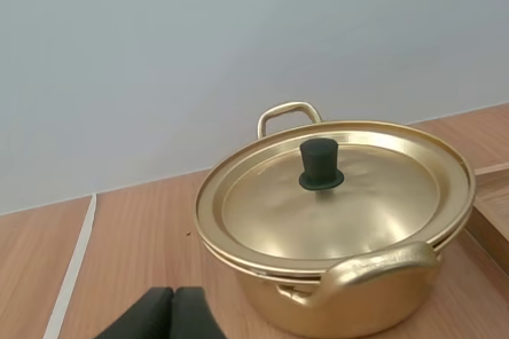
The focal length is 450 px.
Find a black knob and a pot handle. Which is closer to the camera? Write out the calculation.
Black knob: at (320, 174), depth ≈ 27.2 cm
Pot handle: at (415, 258), depth ≈ 19.0 cm
Compare the depths: 19.0 < 27.2
Closer to the camera: pot handle
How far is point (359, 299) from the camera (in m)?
0.23
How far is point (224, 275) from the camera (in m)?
0.35
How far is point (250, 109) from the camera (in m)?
0.47
